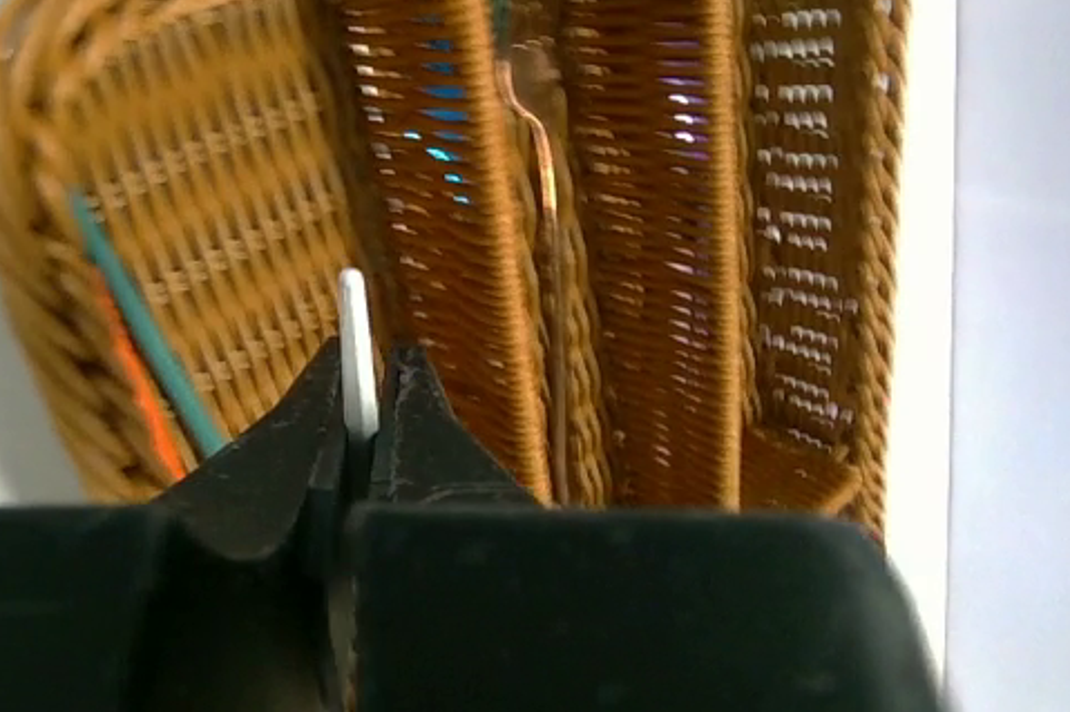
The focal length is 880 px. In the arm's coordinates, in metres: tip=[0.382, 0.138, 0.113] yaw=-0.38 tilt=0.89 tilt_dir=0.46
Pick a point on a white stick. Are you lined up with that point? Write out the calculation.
White stick: at (365, 409)
Spot straight below the gripper: (164, 259)
Error right in the image ≈ -0.026 m, after correcting for the viewing angle (in raw pixels, the point is right of the landing spot)
Error up in the image ≈ 0.010 m, after correcting for the viewing angle (in raw pixels, the point is below the landing spot)
Image right, in the arm's axes = (cos(yaw), sin(yaw)) = (cos(-0.38), sin(-0.38)) = (0.929, -0.371)
Image up, in the arm's axes = (-sin(yaw), cos(yaw)) = (0.371, 0.929)
Move = error right * image right + error up * image up = -0.026 * (0.929, -0.371) + 0.010 * (0.371, 0.929) = (-0.020, 0.019) m
New position = tip + move = (0.382, 0.138) + (-0.020, 0.019) = (0.362, 0.157) m
Distance to move = sqrt((-0.020)^2 + 0.019^2) = 0.028 m
Lined up (within 0.02 m)? 0.028 >= 0.02, so no
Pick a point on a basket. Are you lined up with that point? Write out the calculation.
Basket: at (260, 85)
Spot straight below the gripper: (164, 259)
Error right in the image ≈ 0.027 m
Error up in the image ≈ 0.041 m
Image right, in the arm's axes = (cos(yaw), sin(yaw)) = (cos(-0.38), sin(-0.38)) = (0.929, -0.371)
Image up, in the arm's axes = (-sin(yaw), cos(yaw)) = (0.371, 0.929)
Move = error right * image right + error up * image up = 0.027 * (0.929, -0.371) + 0.041 * (0.371, 0.929) = (0.040, 0.028) m
New position = tip + move = (0.382, 0.138) + (0.040, 0.028) = (0.422, 0.166) m
Distance to move = sqrt(0.040^2 + 0.028^2) = 0.049 m
Lined up (within 0.02 m)? 0.049 >= 0.02, so no
